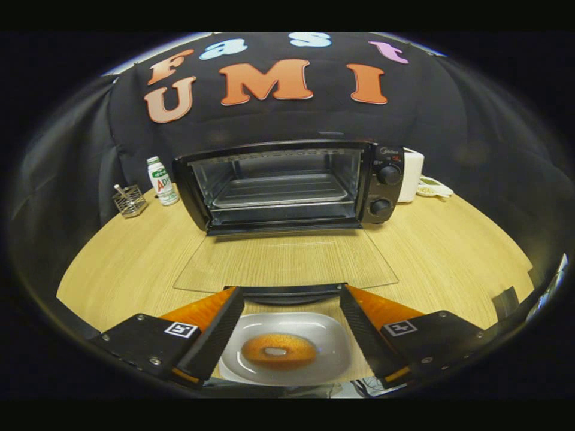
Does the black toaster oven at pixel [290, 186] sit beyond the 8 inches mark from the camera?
Yes.
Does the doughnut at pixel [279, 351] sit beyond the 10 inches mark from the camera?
No.
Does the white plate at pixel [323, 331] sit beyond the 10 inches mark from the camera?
No.
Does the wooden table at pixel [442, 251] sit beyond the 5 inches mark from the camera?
Yes.
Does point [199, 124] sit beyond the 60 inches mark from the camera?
No.
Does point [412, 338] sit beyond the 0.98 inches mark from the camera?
Yes.
